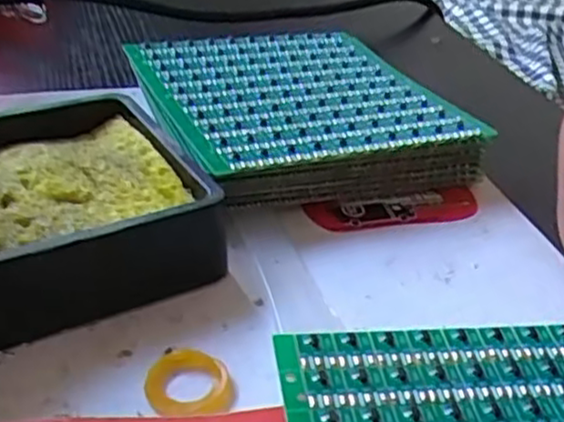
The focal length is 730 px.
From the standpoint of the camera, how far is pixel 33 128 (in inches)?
8.32

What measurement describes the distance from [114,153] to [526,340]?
0.12 m

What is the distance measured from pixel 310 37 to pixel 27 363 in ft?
0.59

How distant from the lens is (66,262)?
16.2cm

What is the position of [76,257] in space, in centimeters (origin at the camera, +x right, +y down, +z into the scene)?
(-4.7, 1.1, 16.2)

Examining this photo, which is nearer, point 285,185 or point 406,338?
point 406,338

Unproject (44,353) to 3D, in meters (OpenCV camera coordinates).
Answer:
(-0.054, 0.033, 0.164)

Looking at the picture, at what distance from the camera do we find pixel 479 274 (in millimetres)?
203

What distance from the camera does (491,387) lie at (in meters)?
0.16

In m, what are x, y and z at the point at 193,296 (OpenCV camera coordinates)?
(-0.023, 0.022, 0.185)

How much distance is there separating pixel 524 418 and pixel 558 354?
0.074ft

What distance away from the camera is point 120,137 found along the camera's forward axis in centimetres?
20.9

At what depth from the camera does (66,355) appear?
164mm

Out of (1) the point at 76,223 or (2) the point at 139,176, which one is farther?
(2) the point at 139,176

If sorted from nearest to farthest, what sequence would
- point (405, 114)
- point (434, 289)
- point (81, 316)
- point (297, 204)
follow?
point (81, 316) → point (434, 289) → point (297, 204) → point (405, 114)

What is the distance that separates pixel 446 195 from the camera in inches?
9.23

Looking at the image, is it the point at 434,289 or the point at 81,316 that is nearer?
the point at 81,316

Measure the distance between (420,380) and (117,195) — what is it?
0.297 ft

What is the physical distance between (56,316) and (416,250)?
101 millimetres

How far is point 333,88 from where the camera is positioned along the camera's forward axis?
25.5 centimetres

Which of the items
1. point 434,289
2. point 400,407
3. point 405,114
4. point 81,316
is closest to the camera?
point 400,407

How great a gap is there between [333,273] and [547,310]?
0.185ft

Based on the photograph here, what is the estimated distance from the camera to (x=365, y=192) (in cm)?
22.6
